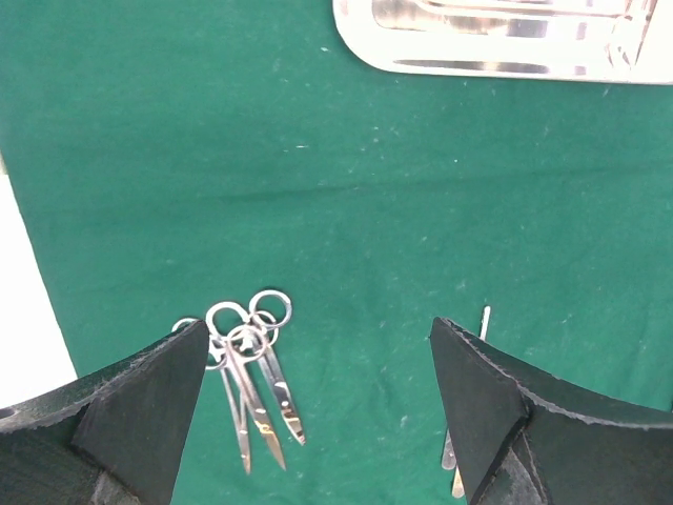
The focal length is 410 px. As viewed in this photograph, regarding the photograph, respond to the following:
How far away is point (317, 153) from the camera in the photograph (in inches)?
9.76

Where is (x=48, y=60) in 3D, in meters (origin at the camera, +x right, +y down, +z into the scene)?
(-0.157, -0.104, 0.216)

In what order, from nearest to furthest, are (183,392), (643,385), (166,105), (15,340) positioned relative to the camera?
(183,392) → (166,105) → (15,340) → (643,385)

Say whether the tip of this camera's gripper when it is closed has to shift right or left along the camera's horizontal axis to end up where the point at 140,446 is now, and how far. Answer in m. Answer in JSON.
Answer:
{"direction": "left", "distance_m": 0.039}

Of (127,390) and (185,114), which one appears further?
(185,114)

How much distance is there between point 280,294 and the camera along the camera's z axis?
27.3 centimetres

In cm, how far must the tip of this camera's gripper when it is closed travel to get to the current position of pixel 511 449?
7.9

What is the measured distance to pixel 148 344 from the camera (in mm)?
274

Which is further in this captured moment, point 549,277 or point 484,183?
point 549,277

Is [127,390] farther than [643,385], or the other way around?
[643,385]

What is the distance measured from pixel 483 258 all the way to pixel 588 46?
5.63 inches

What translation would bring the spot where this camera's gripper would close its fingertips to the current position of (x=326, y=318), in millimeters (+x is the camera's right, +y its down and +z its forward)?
(-4, 19, 136)

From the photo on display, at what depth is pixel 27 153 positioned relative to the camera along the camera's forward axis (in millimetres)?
229

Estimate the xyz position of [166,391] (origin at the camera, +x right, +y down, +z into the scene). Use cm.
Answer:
(-4.8, 3.7, 11.0)

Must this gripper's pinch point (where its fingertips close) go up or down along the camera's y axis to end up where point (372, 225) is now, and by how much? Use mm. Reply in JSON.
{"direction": "up", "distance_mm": 44}

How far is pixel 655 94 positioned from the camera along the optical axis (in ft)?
0.853

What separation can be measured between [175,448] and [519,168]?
0.814 feet

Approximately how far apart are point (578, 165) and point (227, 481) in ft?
1.134

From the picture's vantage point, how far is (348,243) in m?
0.268

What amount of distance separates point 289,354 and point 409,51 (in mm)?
209

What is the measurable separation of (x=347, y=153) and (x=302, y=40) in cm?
6.7

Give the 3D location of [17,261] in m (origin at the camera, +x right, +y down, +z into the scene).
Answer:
(-0.200, 0.003, 0.248)

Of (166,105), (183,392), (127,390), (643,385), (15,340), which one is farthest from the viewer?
(643,385)

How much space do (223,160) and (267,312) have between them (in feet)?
0.338

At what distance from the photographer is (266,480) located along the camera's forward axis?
323mm

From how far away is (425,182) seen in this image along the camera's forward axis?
0.261 meters

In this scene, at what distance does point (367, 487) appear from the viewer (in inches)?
13.21
